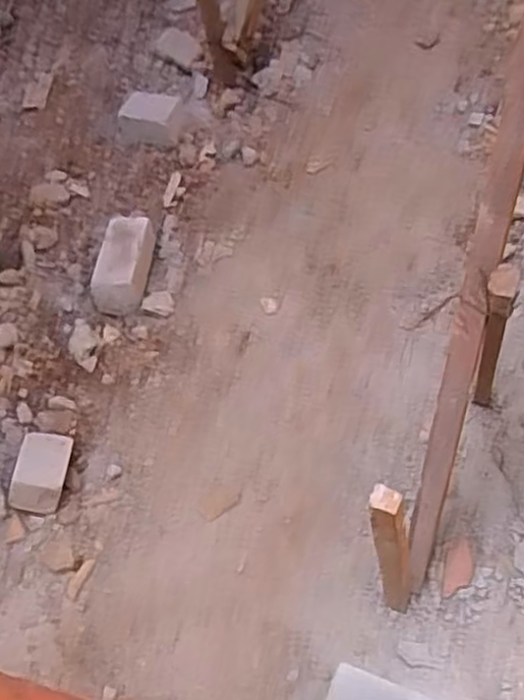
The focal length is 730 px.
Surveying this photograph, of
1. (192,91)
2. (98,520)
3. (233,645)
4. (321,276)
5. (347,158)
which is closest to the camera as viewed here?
(233,645)

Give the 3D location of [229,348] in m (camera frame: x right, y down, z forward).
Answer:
(-0.054, 0.001, 1.325)

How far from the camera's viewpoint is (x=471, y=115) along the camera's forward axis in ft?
4.98

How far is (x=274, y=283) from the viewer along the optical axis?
4.570 ft

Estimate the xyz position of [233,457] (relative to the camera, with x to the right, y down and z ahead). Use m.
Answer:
(-0.044, 0.180, 1.222)

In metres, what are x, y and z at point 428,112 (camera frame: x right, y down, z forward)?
(0.357, -0.499, 1.569)

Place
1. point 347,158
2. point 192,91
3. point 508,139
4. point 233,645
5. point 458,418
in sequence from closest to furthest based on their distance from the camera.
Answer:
point 508,139
point 458,418
point 233,645
point 347,158
point 192,91

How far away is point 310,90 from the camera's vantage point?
1.65 m

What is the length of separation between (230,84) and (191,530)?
3.363 feet

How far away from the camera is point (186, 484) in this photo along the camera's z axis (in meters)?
1.21

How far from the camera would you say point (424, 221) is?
1.41m

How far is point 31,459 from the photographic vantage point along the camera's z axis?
1.24m

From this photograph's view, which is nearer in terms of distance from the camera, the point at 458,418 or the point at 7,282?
the point at 458,418

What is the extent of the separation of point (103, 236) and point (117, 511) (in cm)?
55.7

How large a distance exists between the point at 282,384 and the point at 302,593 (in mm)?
364

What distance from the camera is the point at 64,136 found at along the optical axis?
170.0cm

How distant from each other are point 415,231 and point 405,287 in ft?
0.42

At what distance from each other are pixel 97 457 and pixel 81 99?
0.90 meters

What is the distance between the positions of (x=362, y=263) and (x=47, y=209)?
0.66 m

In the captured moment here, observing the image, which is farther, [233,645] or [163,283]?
[163,283]

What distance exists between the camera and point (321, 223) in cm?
144.7

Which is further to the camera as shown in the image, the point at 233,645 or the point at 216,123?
the point at 216,123

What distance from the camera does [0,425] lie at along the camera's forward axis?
131.7cm
